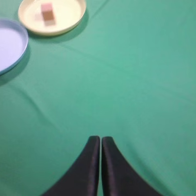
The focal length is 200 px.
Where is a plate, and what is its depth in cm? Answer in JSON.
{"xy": [69, 16], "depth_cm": 57.1}
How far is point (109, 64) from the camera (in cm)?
50.0
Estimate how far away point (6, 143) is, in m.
0.387
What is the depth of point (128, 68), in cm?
49.5
